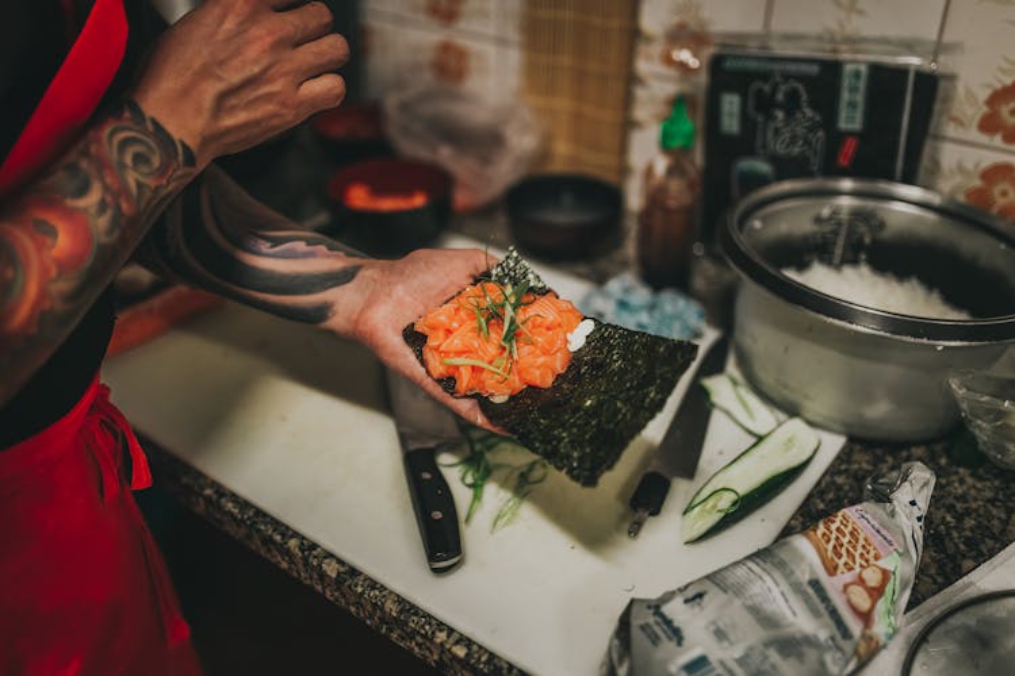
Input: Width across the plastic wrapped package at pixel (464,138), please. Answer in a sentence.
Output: In reality, the plastic wrapped package at pixel (464,138) is 18.2 cm wide.
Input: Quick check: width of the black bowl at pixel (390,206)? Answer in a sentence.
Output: Width-wise, the black bowl at pixel (390,206) comes in at 11.8 cm.
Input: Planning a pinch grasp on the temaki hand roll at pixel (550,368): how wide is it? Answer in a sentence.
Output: In reality, the temaki hand roll at pixel (550,368) is 10.2 cm wide.
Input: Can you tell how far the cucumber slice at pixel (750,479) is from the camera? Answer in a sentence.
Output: The cucumber slice at pixel (750,479) sits 84.6 cm from the camera.
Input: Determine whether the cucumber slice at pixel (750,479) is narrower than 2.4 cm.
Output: No
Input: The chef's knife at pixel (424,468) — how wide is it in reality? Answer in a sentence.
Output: The true width of the chef's knife at pixel (424,468) is 5.0 cm.
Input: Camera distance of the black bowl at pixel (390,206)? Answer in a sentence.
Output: From where the picture was taken, the black bowl at pixel (390,206) is about 116.1 cm away.
